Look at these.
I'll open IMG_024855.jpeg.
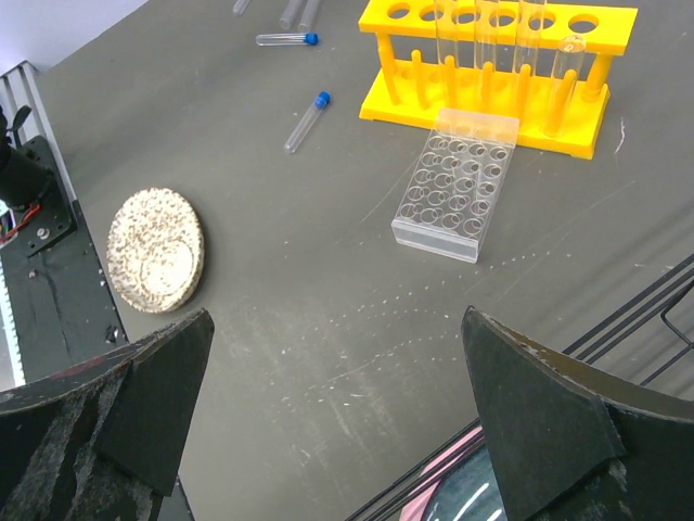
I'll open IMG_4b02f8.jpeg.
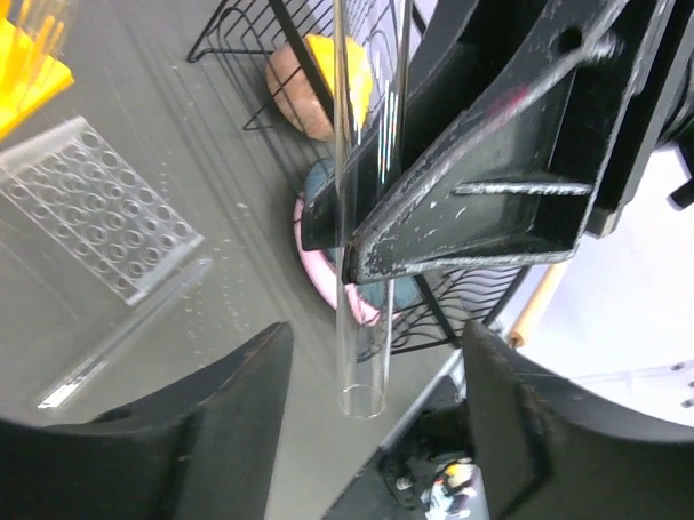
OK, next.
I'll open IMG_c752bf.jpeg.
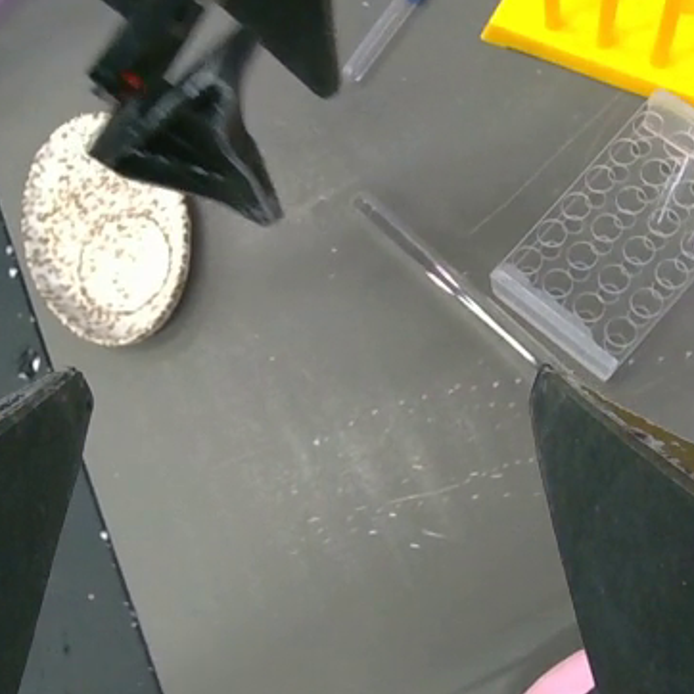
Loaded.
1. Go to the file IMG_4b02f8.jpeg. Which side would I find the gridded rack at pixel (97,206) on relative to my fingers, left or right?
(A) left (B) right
(A)
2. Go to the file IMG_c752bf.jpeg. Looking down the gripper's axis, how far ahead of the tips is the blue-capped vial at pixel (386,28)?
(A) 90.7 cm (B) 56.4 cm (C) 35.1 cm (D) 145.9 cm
(C)
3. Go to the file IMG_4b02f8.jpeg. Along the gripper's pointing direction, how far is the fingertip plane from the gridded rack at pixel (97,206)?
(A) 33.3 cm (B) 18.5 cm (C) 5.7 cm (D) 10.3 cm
(B)
